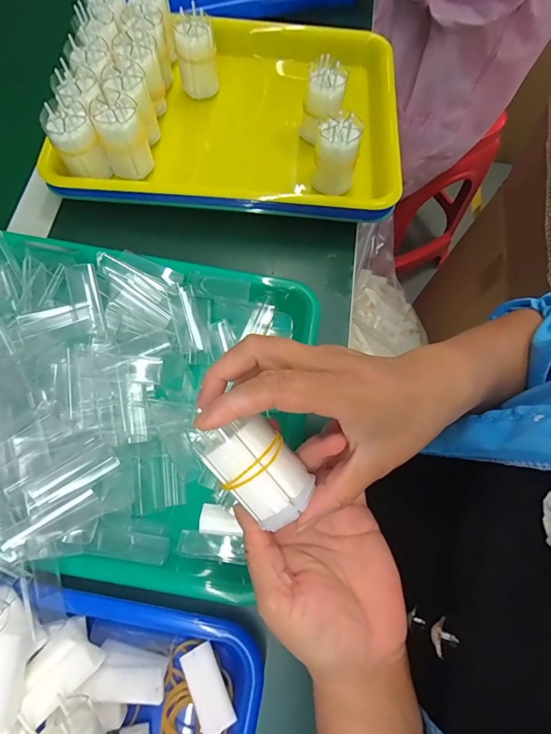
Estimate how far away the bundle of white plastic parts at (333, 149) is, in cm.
35.2
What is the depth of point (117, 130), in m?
0.338
